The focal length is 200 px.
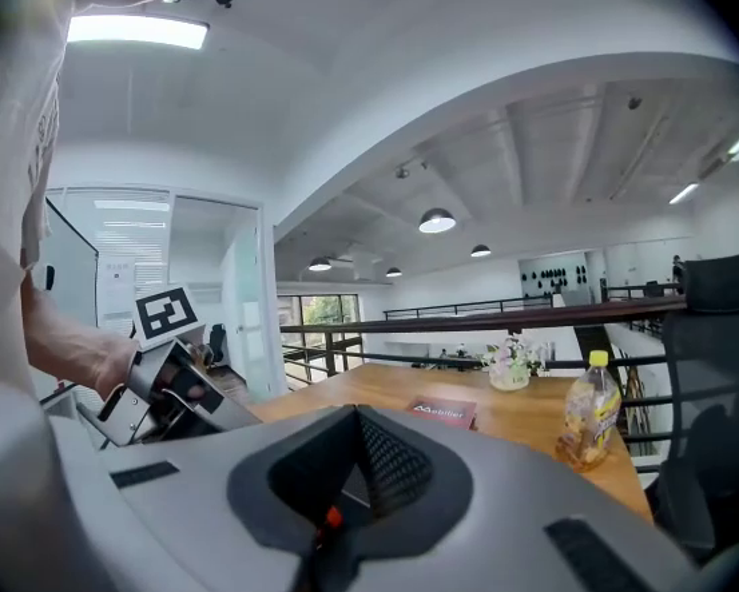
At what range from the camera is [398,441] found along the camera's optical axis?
2.78 inches

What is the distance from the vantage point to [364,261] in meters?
5.83

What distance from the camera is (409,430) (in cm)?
7.6

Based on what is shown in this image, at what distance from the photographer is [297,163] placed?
1.97 meters

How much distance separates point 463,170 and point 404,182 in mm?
1167

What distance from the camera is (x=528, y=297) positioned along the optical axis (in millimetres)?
5205

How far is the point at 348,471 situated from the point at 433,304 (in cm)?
698.2

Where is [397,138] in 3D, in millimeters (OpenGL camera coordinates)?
(193, 1053, -1165)

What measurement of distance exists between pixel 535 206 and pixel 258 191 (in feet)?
19.97

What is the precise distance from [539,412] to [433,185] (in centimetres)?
426.3

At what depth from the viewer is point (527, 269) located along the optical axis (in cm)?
531.8

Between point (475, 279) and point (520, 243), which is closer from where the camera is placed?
point (520, 243)

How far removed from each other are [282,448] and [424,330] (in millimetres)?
1090

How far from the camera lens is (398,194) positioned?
13.042 ft

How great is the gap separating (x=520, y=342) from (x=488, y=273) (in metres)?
6.07

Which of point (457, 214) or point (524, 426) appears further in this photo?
point (457, 214)

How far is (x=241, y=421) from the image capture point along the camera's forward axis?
134 millimetres

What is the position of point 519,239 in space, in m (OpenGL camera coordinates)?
(4.070, 1.565, -4.758)

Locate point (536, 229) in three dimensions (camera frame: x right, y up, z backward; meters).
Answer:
(4.411, 1.811, -4.402)

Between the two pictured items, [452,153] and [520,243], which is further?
[520,243]

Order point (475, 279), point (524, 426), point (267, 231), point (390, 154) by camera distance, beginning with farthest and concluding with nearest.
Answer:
point (475, 279) → point (267, 231) → point (390, 154) → point (524, 426)

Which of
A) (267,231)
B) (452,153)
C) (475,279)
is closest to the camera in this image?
(267,231)

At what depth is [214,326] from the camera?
140.08 inches
